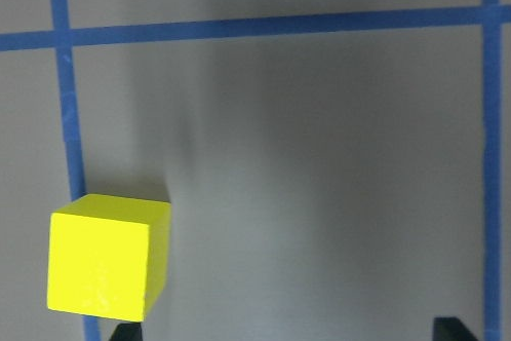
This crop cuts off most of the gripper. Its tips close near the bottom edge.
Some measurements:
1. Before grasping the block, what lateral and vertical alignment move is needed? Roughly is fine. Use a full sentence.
Aiming the tool tip at the block without moving forward requires 83 mm to the left and 9 mm up.
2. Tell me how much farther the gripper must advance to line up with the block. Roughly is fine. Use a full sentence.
In the gripper's forward direction, the gap from the tips to the block measures 76 mm.
